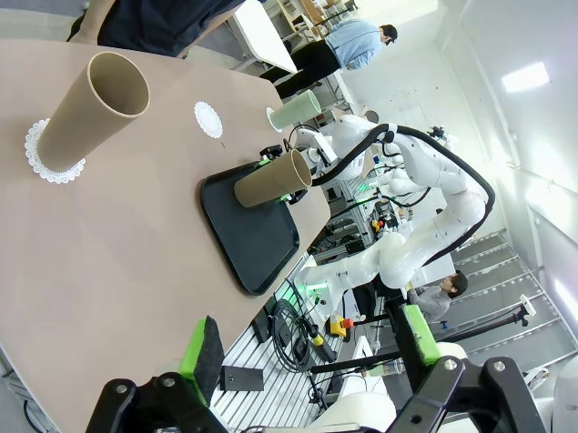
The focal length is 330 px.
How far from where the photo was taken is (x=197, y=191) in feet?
2.022

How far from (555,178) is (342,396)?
132.47 inches

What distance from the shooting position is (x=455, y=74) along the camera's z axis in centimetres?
419.0

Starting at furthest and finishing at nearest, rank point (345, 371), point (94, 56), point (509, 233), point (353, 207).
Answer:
point (509, 233), point (353, 207), point (345, 371), point (94, 56)

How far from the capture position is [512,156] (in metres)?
3.611

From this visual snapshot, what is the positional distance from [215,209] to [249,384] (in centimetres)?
43.6

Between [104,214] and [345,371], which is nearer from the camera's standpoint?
[104,214]

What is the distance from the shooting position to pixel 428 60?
13.752ft

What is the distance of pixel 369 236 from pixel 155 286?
231.9cm

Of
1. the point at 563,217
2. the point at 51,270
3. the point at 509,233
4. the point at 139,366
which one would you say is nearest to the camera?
the point at 51,270

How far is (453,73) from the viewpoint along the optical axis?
4164 mm

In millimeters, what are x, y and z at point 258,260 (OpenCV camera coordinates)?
(-68, 97, 715)

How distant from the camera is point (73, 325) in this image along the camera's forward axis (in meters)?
0.312

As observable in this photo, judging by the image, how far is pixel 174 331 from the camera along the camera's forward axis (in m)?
0.449

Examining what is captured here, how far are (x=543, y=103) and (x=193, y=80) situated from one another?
3425 mm

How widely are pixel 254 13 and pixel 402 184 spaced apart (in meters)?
1.733

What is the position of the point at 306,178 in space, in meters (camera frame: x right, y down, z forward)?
(0.038, -0.083, 0.717)

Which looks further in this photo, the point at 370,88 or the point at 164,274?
the point at 370,88

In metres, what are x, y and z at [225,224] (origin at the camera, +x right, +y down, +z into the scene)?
(-0.128, 0.015, 0.654)

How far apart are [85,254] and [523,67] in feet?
12.731

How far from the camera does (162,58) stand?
0.643 m

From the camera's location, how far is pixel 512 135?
342.6 cm

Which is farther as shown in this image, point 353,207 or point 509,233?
point 509,233
